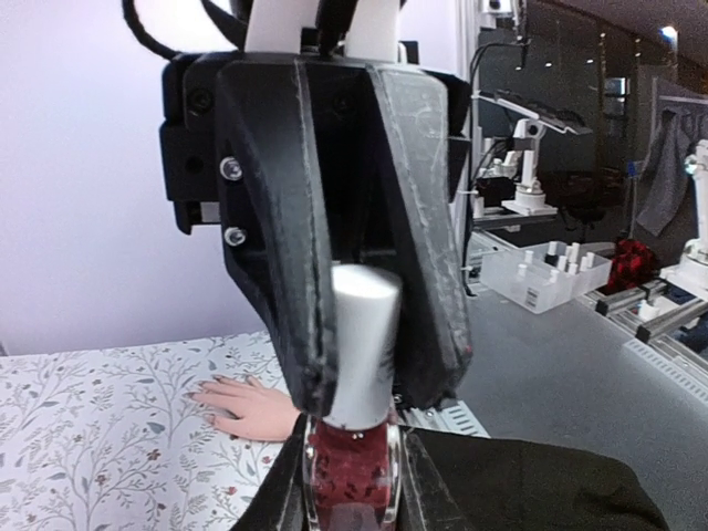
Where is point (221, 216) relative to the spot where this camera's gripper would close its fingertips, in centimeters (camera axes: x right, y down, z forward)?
(-3.6, -6.4, 0.7)

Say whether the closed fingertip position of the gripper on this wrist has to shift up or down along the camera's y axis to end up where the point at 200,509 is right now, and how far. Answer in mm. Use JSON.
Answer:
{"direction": "down", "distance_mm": 202}

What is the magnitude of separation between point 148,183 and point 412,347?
24.30 inches

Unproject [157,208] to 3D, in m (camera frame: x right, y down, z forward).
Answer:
(-0.323, -0.087, 0.574)

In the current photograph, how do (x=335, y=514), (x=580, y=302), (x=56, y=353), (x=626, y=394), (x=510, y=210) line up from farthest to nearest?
1. (x=510, y=210)
2. (x=580, y=302)
3. (x=56, y=353)
4. (x=626, y=394)
5. (x=335, y=514)

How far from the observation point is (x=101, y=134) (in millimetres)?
506

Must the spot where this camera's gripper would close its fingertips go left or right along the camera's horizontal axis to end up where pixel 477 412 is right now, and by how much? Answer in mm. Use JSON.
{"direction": "right", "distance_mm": 160}

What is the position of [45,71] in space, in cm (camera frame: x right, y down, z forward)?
(-51.4, -32.0, 43.7)

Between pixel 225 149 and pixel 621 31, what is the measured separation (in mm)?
4957

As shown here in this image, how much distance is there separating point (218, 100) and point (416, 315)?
6.6 cm

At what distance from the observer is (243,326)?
2.224 ft

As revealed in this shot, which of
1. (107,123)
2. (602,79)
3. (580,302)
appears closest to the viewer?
(107,123)

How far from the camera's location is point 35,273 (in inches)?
21.36

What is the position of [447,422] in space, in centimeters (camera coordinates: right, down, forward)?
(11.9, 19.7, 42.1)

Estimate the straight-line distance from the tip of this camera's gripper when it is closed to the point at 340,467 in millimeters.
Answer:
26

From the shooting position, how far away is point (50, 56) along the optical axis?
0.43m

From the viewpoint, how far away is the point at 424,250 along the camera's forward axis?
62 mm

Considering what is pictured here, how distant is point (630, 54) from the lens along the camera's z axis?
120.84 inches

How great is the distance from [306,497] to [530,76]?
3.97m

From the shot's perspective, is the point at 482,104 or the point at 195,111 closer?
the point at 195,111

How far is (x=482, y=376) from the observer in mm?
496

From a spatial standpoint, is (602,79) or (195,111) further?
(602,79)

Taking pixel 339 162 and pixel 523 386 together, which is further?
pixel 523 386

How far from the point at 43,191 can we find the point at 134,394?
0.39 meters

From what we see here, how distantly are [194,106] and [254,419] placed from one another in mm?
395

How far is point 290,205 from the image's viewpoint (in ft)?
0.20

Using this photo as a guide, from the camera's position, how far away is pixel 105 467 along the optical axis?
339 mm
